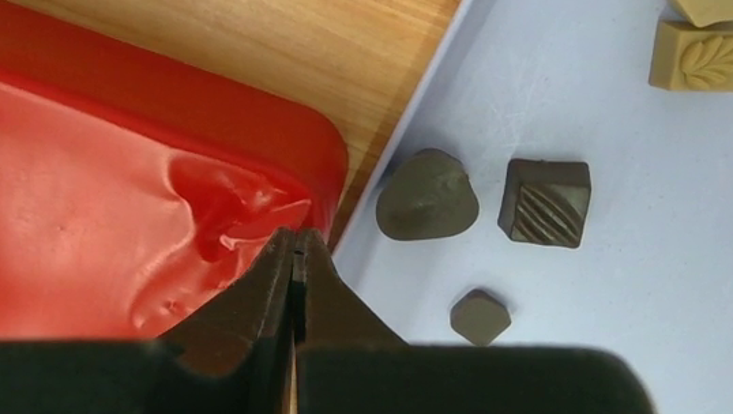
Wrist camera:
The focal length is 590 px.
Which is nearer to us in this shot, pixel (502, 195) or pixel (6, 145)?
pixel (6, 145)
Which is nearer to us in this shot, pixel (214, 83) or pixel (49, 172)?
pixel (49, 172)
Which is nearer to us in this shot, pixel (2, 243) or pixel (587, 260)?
pixel (2, 243)
